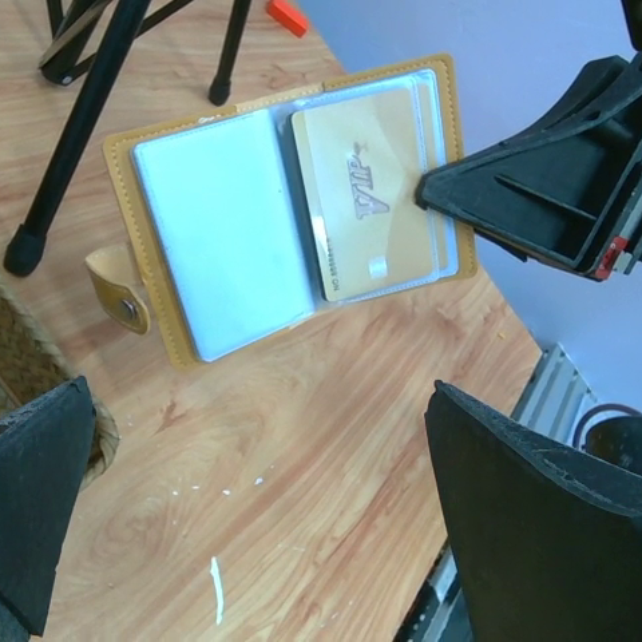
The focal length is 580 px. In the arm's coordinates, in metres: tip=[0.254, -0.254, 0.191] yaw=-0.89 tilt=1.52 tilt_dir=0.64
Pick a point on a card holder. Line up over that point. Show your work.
Card holder: at (233, 194)
Going straight down, the gripper lands at: (42, 545)
Error right in the image ~ 0.009 m
Error up in the image ~ 0.113 m
Image right, in the arm's axes = (cos(yaw), sin(yaw)) = (cos(-0.89), sin(-0.89)) = (0.629, -0.777)
Image up, in the arm's axes = (-sin(yaw), cos(yaw)) = (0.777, 0.629)
Move = error right * image right + error up * image up = 0.009 * (0.629, -0.777) + 0.113 * (0.777, 0.629) = (0.093, 0.064) m
Target = tip + move = (0.254, -0.254) + (0.093, 0.064) = (0.347, -0.190) m
Distance to move = sqrt(0.093**2 + 0.064**2) = 0.113 m
Lined up to begin with (within 0.02 m)? 0.113 >= 0.02, so no
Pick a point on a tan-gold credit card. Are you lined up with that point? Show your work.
Tan-gold credit card: at (360, 143)
Going straight down, the gripper lands at: (42, 545)
Error right in the image ~ 0.050 m
Error up in the image ~ 0.137 m
Image right, in the arm's axes = (cos(yaw), sin(yaw)) = (cos(-0.89), sin(-0.89)) = (0.629, -0.777)
Image up, in the arm's axes = (-sin(yaw), cos(yaw)) = (0.777, 0.629)
Move = error right * image right + error up * image up = 0.050 * (0.629, -0.777) + 0.137 * (0.777, 0.629) = (0.138, 0.047) m
Target = tip + move = (0.254, -0.254) + (0.138, 0.047) = (0.392, -0.207) m
Distance to move = sqrt(0.138**2 + 0.047**2) = 0.146 m
Lined up (within 0.02 m)? 0.146 >= 0.02, so no
